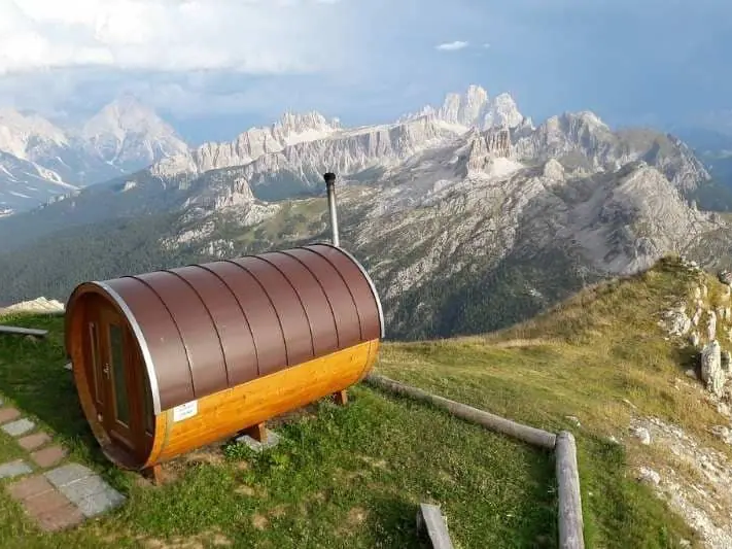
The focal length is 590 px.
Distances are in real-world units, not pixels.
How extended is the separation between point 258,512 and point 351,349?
195 inches

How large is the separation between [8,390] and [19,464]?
4911 mm

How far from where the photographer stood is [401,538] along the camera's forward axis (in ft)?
40.1

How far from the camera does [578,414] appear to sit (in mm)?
20220

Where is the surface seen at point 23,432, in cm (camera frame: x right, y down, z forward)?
(-878, 404, 1512)

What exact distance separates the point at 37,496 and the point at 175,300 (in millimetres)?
4992

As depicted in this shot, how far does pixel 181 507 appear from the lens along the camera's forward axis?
40.8 feet

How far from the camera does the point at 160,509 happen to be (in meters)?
12.3

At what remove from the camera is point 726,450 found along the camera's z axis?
2243 centimetres

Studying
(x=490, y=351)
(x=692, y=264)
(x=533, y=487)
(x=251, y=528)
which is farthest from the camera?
(x=692, y=264)

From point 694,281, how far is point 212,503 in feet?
110

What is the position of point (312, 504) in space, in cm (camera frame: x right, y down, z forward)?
(-118, 507, 1311)

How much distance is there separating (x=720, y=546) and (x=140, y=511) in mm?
13676

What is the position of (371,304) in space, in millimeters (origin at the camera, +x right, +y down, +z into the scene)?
(140, 833, 16534)

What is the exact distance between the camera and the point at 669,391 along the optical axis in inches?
985

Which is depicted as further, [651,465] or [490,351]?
[490,351]

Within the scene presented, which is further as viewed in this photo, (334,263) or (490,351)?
(490,351)

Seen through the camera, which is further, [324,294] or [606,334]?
[606,334]

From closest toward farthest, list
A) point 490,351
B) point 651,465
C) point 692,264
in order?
point 651,465
point 490,351
point 692,264

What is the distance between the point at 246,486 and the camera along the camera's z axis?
44.4ft

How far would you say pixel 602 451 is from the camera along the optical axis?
17.7 meters

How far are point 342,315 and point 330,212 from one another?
6.15 m

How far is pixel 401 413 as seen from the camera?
17843 mm
